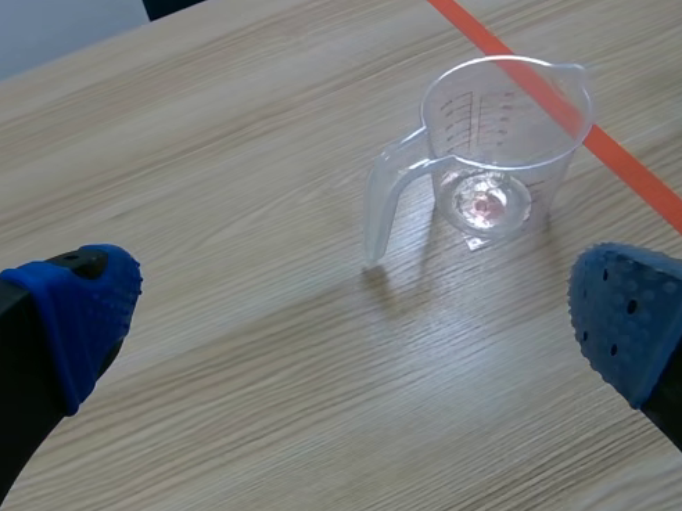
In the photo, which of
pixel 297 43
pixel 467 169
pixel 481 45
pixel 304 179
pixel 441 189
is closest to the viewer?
pixel 467 169

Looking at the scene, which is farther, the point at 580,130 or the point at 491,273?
the point at 491,273

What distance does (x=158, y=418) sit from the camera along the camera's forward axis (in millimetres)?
321

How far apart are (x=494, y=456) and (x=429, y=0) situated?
0.42 m

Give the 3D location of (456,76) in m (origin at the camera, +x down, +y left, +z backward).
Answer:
(-0.110, -0.071, -0.337)

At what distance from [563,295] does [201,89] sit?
0.35 m

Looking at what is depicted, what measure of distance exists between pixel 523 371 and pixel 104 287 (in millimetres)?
268

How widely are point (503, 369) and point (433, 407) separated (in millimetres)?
46

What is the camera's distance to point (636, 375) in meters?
0.09

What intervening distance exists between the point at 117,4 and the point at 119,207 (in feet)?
2.13

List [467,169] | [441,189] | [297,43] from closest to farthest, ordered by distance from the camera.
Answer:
[467,169]
[441,189]
[297,43]

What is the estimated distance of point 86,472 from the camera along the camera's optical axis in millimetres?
308

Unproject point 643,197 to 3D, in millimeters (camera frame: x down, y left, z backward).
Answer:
(-38, -199, -366)

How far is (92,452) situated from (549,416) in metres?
0.26

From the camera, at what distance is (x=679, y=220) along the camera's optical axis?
0.35 meters

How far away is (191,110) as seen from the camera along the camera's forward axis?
47.4 cm

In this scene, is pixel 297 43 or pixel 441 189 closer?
pixel 441 189

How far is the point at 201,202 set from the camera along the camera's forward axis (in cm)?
41.3

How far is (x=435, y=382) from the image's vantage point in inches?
12.39

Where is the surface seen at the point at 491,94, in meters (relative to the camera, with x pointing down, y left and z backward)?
(-0.102, -0.095, -0.347)

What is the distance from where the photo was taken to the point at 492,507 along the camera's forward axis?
27.6 centimetres

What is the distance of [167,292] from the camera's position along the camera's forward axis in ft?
1.22

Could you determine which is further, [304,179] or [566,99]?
[304,179]
